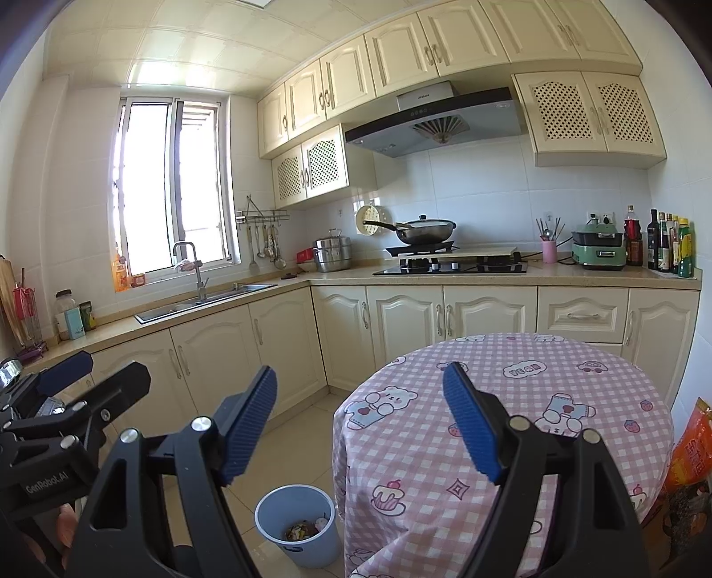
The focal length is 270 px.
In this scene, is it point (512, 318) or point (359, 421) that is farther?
point (512, 318)

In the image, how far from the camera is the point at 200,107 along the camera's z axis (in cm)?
153.0

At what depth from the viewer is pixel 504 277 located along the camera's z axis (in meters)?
0.964

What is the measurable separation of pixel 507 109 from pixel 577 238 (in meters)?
0.660

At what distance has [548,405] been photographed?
328 millimetres

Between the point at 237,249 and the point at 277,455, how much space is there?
1403mm

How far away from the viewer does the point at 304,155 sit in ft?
5.827

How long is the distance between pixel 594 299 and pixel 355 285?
3.722 ft

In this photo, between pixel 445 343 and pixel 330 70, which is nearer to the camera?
pixel 445 343

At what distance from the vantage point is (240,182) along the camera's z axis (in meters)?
1.794

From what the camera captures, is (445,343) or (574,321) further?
(574,321)

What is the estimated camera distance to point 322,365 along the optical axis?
1734 millimetres

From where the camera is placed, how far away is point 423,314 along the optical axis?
4.027 ft

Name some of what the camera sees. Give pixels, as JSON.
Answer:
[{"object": "trash", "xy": [305, 531]}]

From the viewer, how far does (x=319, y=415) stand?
155.9cm

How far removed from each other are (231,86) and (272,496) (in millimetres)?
2508

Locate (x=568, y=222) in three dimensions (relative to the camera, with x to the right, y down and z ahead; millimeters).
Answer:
(1161, -418, 1153)

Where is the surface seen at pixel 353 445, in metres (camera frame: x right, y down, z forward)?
(-0.008, 0.205, 0.342)
